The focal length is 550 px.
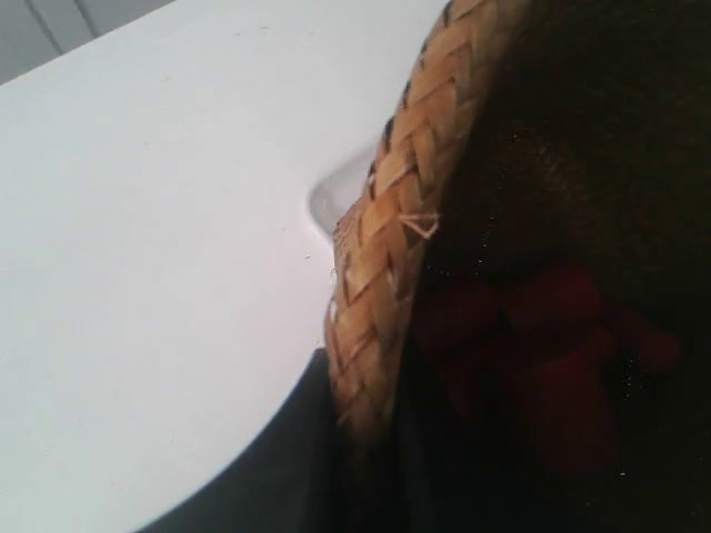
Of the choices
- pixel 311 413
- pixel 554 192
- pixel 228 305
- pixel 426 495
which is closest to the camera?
pixel 426 495

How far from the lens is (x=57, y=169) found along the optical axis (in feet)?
1.445

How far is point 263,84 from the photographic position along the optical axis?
0.475 meters

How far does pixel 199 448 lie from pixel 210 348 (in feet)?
0.204

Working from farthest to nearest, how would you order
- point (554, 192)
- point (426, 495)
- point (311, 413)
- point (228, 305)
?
point (228, 305) > point (554, 192) > point (311, 413) > point (426, 495)

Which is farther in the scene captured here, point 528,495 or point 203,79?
point 203,79

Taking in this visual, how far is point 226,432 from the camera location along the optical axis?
342 mm

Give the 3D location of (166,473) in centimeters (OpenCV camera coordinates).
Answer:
(-11.3, 14.0, 33.2)

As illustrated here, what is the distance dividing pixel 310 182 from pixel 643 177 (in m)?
0.267

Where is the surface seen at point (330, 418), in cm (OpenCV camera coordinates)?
(-0.4, 2.8, 8.9)

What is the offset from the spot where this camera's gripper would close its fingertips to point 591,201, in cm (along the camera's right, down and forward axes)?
(8.8, -4.7, 8.8)

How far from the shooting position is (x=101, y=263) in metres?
0.403

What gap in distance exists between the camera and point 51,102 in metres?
0.467

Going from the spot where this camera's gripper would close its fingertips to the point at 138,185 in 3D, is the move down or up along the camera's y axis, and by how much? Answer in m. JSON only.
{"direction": "up", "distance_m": 0.076}

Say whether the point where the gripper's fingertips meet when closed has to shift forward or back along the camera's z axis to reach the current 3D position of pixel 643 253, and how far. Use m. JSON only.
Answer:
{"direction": "forward", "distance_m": 0.088}

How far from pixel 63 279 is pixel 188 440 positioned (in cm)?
15.5

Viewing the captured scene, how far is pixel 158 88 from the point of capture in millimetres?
474

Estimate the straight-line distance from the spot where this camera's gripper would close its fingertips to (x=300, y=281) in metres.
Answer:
0.268

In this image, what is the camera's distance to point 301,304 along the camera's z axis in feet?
1.237

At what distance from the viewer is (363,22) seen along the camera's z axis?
498mm

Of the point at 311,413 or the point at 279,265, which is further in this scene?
the point at 279,265

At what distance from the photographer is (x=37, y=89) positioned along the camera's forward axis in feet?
1.552

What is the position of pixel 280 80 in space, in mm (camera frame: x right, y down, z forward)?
(-63, -140, 476)

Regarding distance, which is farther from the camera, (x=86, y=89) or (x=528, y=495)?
(x=86, y=89)

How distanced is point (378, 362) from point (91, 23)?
0.525 m

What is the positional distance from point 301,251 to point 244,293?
5.0cm
